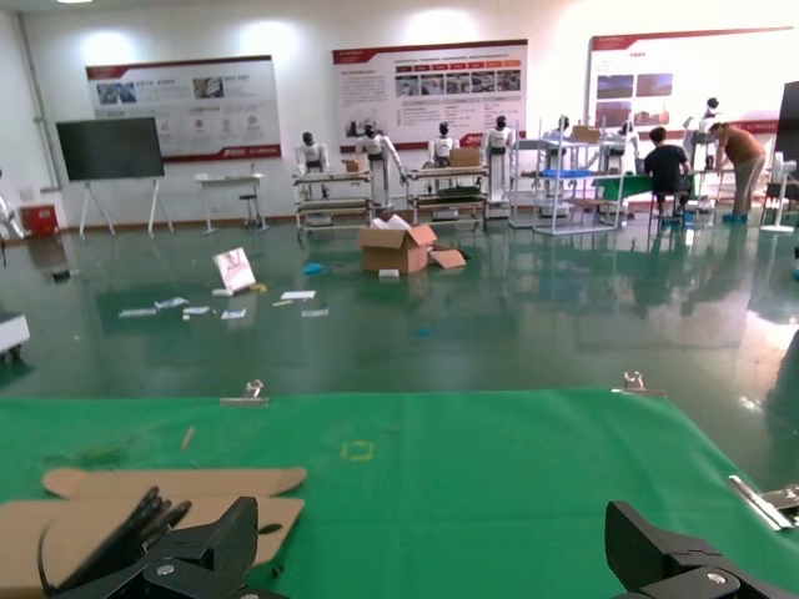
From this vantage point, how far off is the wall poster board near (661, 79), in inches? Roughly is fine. 245
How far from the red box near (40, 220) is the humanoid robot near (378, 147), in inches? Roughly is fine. 204
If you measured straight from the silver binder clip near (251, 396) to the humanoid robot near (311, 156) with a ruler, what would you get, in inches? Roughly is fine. 252
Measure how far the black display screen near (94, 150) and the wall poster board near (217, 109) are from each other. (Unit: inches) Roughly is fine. 80
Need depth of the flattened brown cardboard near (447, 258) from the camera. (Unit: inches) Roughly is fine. 179
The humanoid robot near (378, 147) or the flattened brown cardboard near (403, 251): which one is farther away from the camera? humanoid robot
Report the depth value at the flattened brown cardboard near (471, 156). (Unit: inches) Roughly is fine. 254
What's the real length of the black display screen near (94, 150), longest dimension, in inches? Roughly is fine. 58
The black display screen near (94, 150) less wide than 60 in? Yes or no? yes
